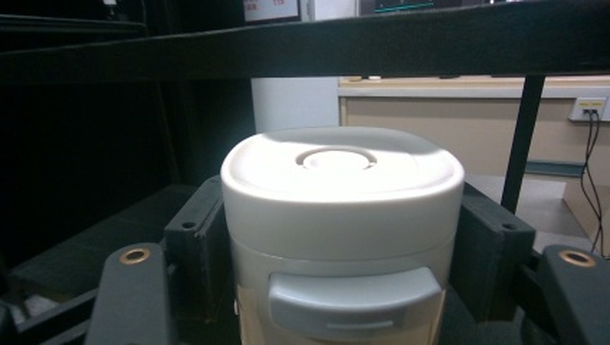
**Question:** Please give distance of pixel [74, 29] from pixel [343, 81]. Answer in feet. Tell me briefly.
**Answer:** approx 3.8 ft

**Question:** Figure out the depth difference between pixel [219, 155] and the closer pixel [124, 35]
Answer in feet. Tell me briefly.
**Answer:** Something like 1.1 ft.

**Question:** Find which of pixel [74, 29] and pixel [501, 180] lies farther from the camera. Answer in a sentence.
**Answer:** It would be pixel [501, 180].

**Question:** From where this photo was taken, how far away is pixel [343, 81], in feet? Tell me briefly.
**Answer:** Maybe 5.2 ft.

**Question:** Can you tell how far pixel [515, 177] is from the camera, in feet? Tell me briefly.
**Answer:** About 1.0 ft.

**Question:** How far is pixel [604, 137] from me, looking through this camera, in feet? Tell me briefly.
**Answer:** 4.0 ft.

